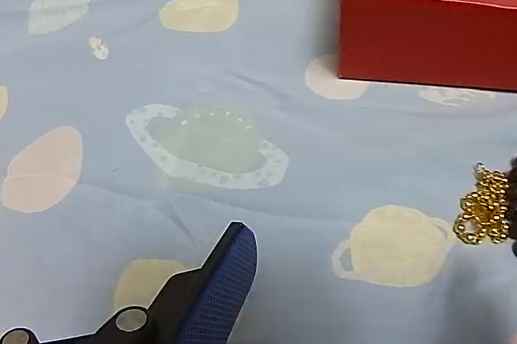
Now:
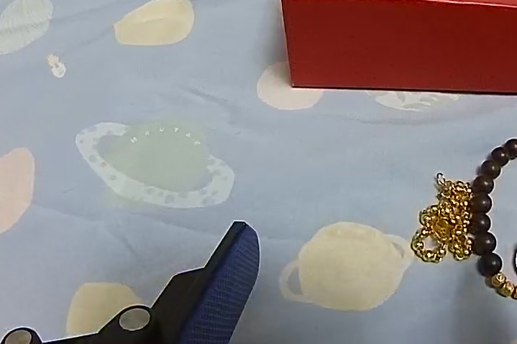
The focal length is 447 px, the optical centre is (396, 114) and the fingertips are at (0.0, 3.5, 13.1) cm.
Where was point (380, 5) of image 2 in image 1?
[423, 5]
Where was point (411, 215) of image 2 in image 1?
[452, 201]
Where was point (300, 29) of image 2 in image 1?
[349, 24]
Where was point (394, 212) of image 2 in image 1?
[437, 198]
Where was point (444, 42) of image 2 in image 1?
[485, 43]
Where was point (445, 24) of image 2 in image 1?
[480, 25]
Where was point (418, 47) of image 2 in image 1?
[461, 46]
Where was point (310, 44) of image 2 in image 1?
[357, 38]
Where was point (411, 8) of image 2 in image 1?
[450, 9]
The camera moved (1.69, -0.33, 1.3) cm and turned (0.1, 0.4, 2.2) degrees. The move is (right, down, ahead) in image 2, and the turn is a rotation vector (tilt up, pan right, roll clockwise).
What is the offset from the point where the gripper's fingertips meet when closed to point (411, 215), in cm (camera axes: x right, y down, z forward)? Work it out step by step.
Same point in image 1: (452, 201)
Lens distortion: small
With the camera's turn undone = (452, 201) rotated by (-0.1, -0.4, -2.2) degrees = (452, 200)
Shift in x = 452 - 411 = 41 px
Pixels from centre = 452 - 396 = 56 px
Depth = (focal length × move right - pixels from centre × move ahead) / shift = (447 × 1.69 - 56 × 1.3) / 41 = (755.43 - 72.8) / 41 = 682.63 / 41 = 16.6 cm
Right of the camera = (x - centre x) × depth / focal length = (411 - 396) × 16.6 / 447 = 0.6 cm
Down from the camera = (y - centre y) × depth / focal length = (215 - 114) × 16.6 / 447 = 3.8 cm
Offset = (right, down, depth) - fingertips = (0.6, 3.8, 16.6) - (0.0, 3.5, 13.1) = (0.6, 0.3, 3.5) cm
Is that point where the fingertips would close? no
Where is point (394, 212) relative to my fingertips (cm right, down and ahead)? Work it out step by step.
Same point in image 1: (437, 198)
Lens distortion: small
With the camera's turn undone = (437, 198) rotated by (-0.1, -0.4, -2.2) degrees = (437, 197)
Shift in x = 437 - 394 = 43 px
Pixels from centre = 437 - 396 = 41 px
Depth = (focal length × move right - pixels from centre × move ahead) / shift = (447 × 1.69 - 41 × 1.3) / 43 = (755.43 - 53.3) / 43 = 702.13 / 43 = 16.3 cm
Right of the camera = (x - centre x) × depth / focal length = (394 - 396) × 16.3 / 447 = -0.1 cm
Down from the camera = (y - centre y) × depth / focal length = (212 - 114) × 16.3 / 447 = 3.6 cm
Offset = (right, down, depth) - fingertips = (-0.1, 3.6, 16.3) - (0.0, 3.5, 13.1) = (-0.1, 0.1, 3.2) cm
Is that point where the fingertips would close? no
